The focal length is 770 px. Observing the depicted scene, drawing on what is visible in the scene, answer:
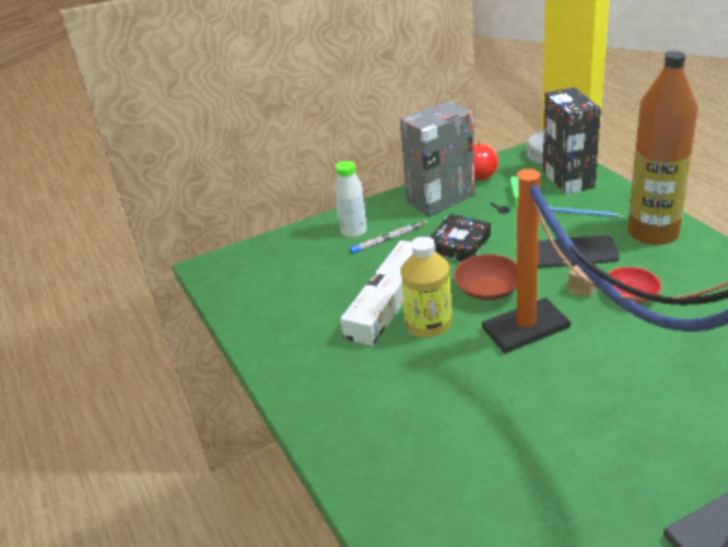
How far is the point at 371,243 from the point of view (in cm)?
128.7

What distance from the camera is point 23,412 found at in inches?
88.57

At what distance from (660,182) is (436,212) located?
39.4 cm

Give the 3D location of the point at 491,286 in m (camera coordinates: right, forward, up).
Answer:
(0.196, 1.165, -0.020)

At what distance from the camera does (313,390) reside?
1.04m

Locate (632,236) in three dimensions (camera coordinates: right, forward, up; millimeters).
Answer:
(446, 1231, 61)

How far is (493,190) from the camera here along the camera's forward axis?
1.40 m

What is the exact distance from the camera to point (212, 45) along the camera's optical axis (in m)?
1.46

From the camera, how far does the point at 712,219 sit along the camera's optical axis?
8.568ft

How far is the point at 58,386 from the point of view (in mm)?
2316

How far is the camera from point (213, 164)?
62.25 inches

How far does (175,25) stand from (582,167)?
76.5 centimetres

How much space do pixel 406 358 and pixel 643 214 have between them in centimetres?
45.8

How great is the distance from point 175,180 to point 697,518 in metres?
1.14
